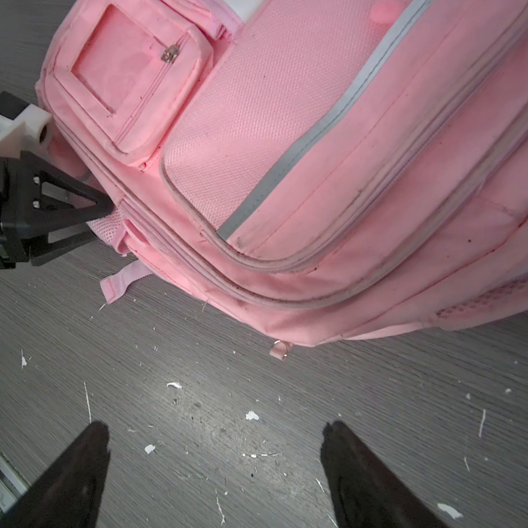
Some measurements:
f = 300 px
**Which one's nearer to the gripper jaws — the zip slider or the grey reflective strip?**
the grey reflective strip

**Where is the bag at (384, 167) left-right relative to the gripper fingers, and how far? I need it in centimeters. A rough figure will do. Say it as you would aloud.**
right eight centimetres

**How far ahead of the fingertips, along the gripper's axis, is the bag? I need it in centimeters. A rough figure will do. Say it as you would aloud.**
eight centimetres

